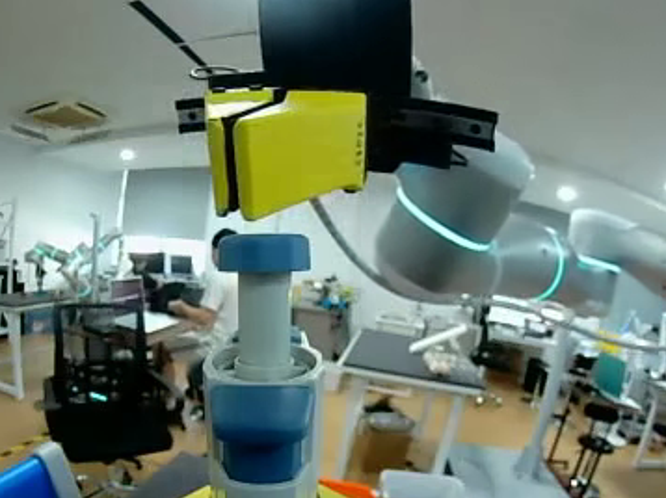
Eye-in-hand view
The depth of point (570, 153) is 10.8 ft.
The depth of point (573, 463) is 7.9 ft.
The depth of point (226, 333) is 8.0 ft.
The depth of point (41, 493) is 0.6 ft.
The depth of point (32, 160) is 13.6 ft.
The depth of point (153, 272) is 18.1 ft.
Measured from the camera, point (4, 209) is 12.1 ft away.
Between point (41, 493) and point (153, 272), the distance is 19.3 ft.
